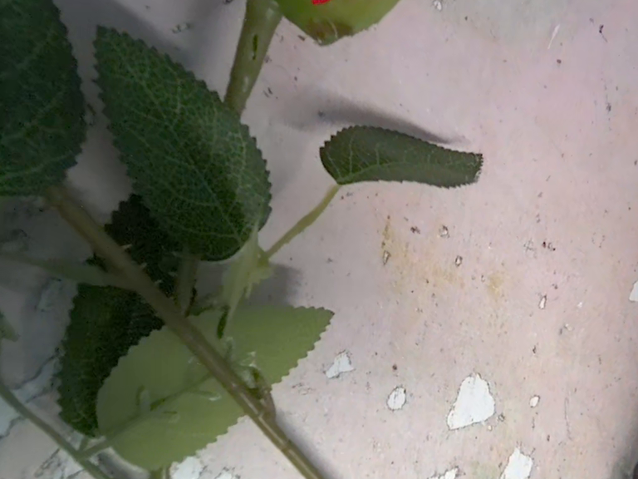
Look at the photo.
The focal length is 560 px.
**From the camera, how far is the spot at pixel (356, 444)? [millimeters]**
170

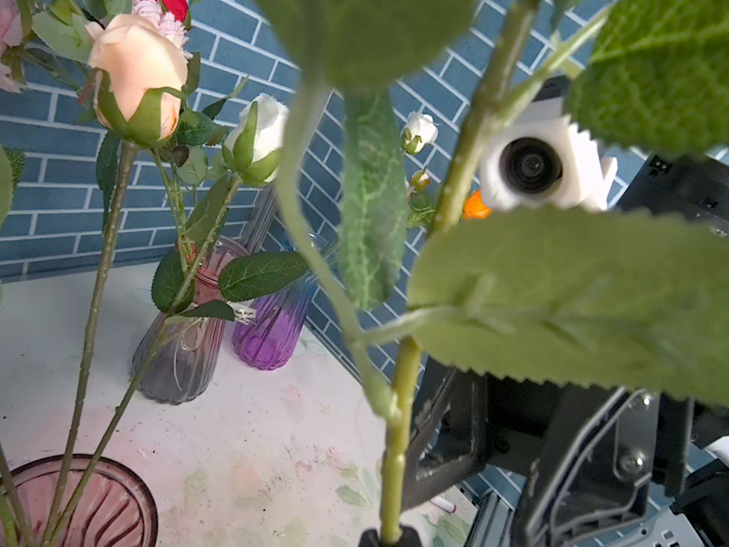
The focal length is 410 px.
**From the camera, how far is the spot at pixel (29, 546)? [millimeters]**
253

